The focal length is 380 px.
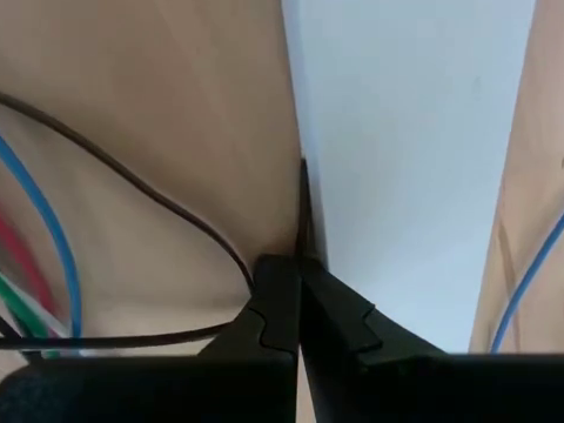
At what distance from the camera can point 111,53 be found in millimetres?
68

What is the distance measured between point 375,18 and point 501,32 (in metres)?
0.033

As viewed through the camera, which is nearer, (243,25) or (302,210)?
(243,25)

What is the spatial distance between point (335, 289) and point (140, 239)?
0.154ft

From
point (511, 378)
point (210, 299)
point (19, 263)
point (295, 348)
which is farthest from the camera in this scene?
point (210, 299)

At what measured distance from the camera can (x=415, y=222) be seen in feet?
0.366

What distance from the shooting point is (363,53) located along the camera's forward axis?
0.083m

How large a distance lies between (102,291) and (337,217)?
64 mm

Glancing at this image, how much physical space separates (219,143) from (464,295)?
102 millimetres

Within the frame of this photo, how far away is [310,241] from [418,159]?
36 mm

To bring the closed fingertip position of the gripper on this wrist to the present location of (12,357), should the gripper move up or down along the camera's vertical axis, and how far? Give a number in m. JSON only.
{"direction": "down", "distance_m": 0.020}

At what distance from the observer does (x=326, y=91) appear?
0.278 ft

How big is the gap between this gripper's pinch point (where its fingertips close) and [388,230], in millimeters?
28

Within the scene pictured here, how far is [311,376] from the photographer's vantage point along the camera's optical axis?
3.39 inches

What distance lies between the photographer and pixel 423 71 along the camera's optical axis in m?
0.089

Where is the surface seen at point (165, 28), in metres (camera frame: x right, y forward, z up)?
(-0.022, 0.069, 0.034)

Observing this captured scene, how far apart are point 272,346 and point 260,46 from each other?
2.22 inches

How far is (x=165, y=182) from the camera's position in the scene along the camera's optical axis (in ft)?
0.277

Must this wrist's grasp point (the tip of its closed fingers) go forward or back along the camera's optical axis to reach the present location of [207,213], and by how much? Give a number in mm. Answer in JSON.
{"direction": "back", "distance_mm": 18}

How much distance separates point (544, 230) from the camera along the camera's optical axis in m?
0.135

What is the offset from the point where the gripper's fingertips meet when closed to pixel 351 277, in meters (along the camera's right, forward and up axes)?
(0.015, 0.005, -0.001)

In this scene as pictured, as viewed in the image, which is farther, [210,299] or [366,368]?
[210,299]

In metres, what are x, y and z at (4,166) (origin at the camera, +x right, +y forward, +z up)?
(-0.055, 0.073, 0.009)

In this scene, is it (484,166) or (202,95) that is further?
(484,166)

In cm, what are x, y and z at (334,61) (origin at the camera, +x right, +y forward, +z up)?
(1.1, 8.2, 3.2)

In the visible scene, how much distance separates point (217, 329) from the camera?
0.361 feet

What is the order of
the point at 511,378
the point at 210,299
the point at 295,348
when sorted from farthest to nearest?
the point at 210,299 > the point at 295,348 > the point at 511,378
